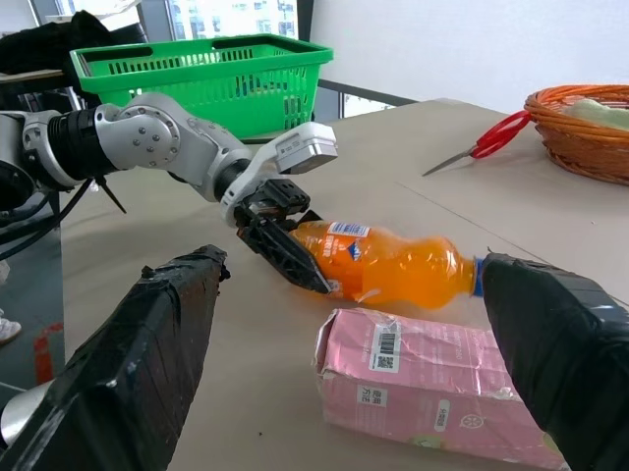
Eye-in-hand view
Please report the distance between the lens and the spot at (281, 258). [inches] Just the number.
11.2
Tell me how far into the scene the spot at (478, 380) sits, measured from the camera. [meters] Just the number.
0.186
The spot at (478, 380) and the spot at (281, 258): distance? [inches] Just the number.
6.0
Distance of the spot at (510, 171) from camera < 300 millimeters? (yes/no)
no
